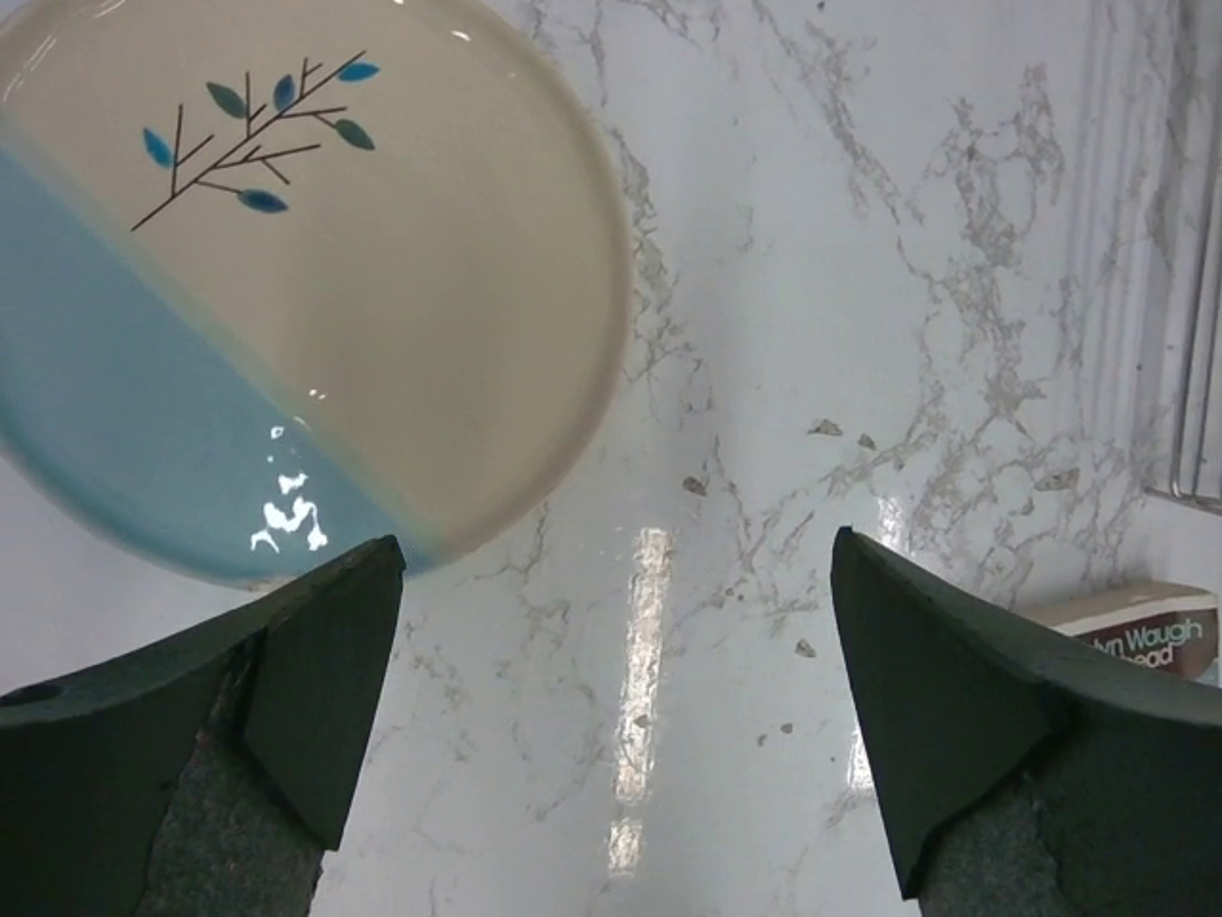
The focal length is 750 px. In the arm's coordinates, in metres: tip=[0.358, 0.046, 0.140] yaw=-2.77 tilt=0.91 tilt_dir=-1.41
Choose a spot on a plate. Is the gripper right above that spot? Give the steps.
Plate: pixel (316, 287)
Going straight down, the gripper lands at: (525, 513)
Offset right in the picture ≈ -0.070 m
Offset up in the picture ≈ 0.077 m
Picture right, in the arm's axes = (cos(yaw), sin(yaw)) = (cos(-2.77), sin(-2.77)) = (-0.932, -0.363)
Picture up, in the arm's axes = (-sin(yaw), cos(yaw)) = (0.363, -0.932)
Move = offset right · picture right + offset up · picture up = -0.070 · (-0.932, -0.363) + 0.077 · (0.363, -0.932) = (0.093, -0.046) m
New position = tip + move = (0.358, 0.046) + (0.093, -0.046) = (0.451, 0.000) m
Length of the move = √(0.093² + (-0.046)²) = 0.104 m
Lined up (within 0.02 m)? 0.104 ≥ 0.02, so no
